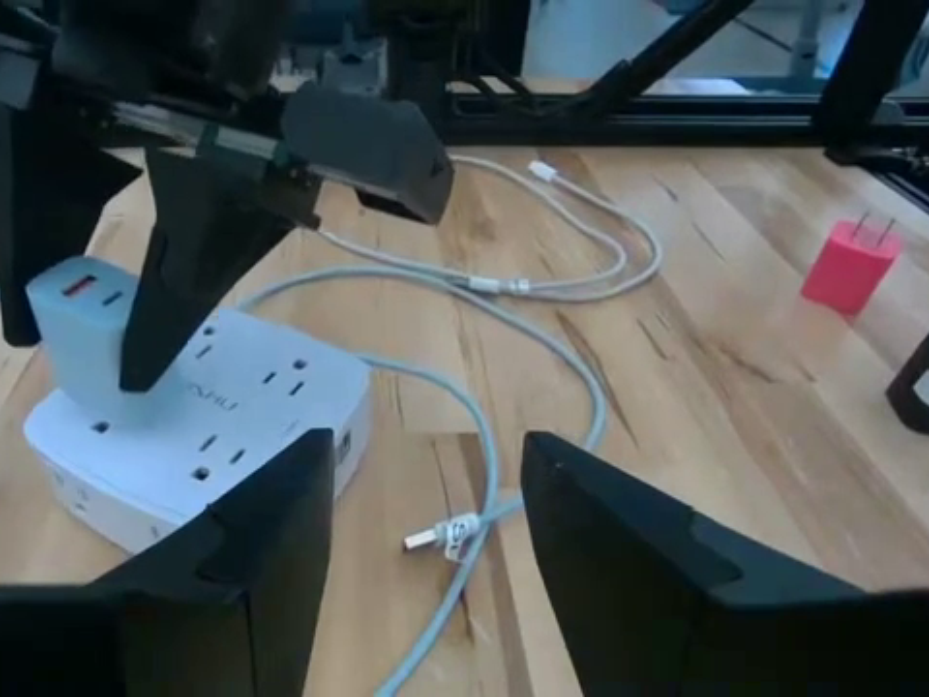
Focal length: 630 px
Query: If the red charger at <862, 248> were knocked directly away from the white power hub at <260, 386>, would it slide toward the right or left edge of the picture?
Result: right
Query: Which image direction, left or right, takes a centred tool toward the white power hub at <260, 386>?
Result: left
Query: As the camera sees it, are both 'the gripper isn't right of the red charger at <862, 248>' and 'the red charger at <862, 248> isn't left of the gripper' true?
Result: yes
